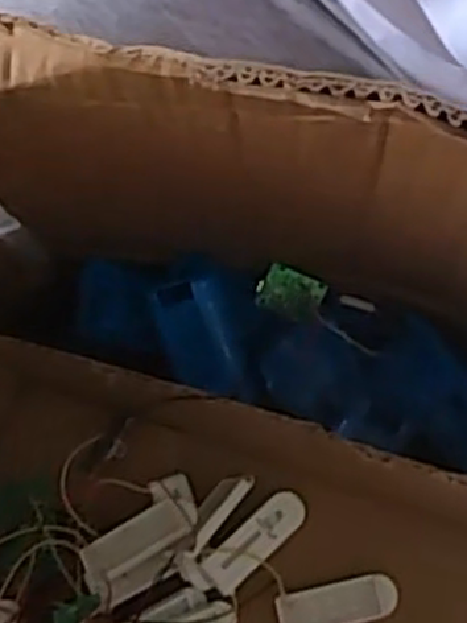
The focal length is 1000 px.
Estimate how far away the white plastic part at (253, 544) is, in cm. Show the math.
Endpoints: (298, 496), (210, 585)
Real span ≈ 6.5 cm
Span in the image = sqrt((298 - 210)^2 + (585 - 496)^2) = 125 px
Depth = focal length * real span / span in the image = 1000 * 6.5 / 125 = 52.0 cm
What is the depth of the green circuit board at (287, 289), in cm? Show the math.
Endpoints: (259, 281), (321, 306)
Real span ≈ 3.7 cm
Span in the image = sqrt((321 - 259)^2 + (306 - 281)^2) = 67 px
Depth = focal length * real span / span in the image = 1000 * 3.7 / 67 = 55.2 cm
